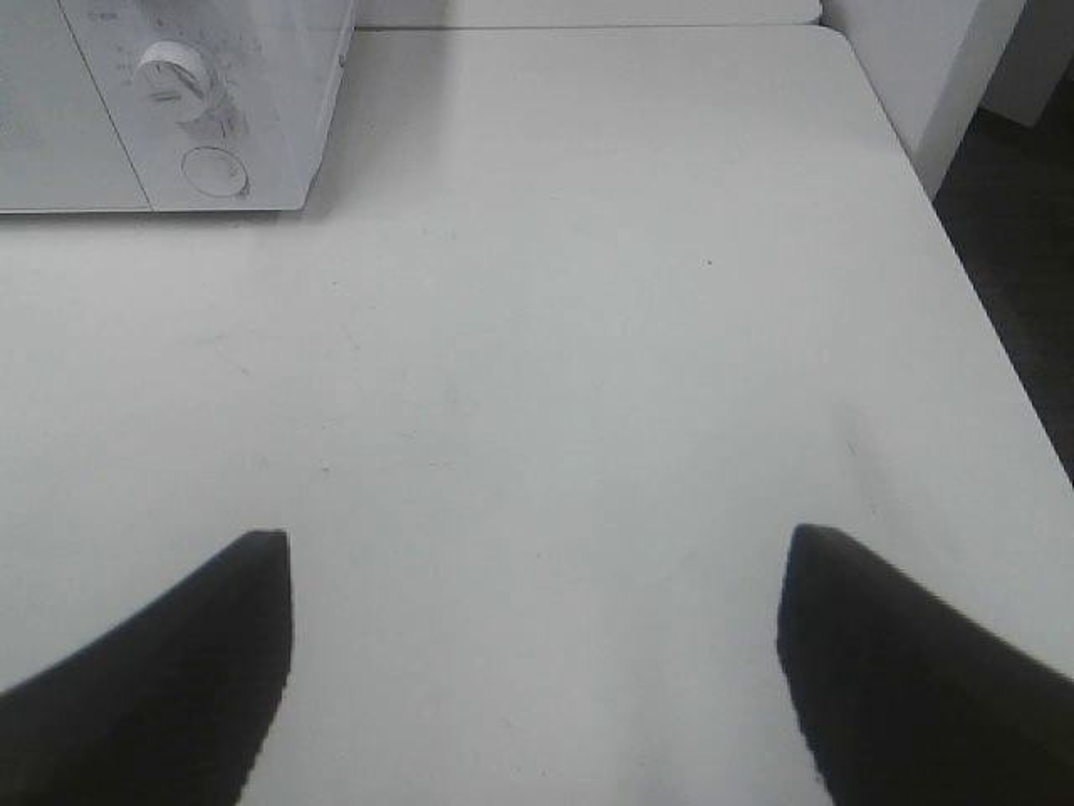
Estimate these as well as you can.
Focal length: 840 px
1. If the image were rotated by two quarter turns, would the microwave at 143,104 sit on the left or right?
right
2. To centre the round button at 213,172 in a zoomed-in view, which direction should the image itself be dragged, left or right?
right
